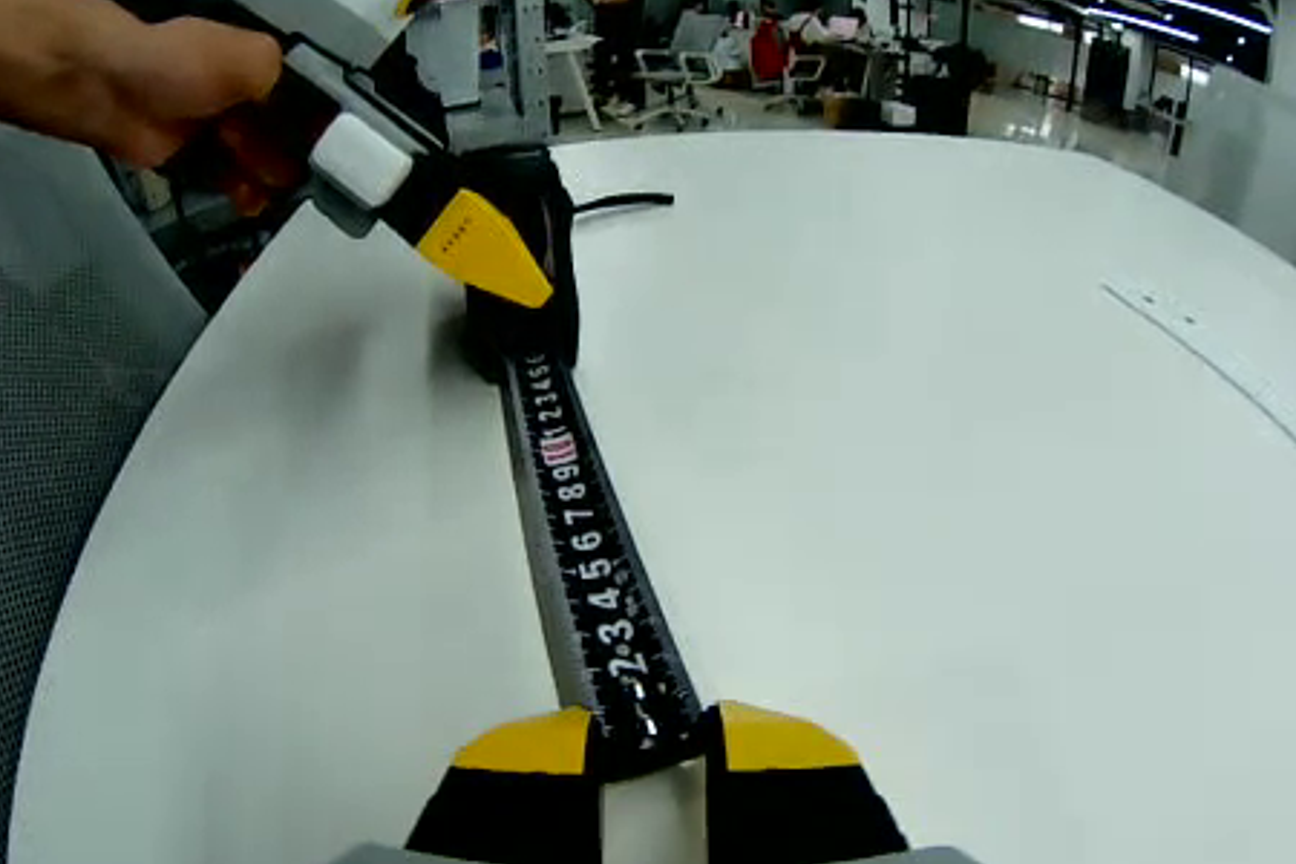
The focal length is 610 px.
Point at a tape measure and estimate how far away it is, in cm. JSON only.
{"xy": [614, 658], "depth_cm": 12.5}
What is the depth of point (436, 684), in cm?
13.6
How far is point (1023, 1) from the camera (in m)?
4.138
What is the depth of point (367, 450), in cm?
20.9
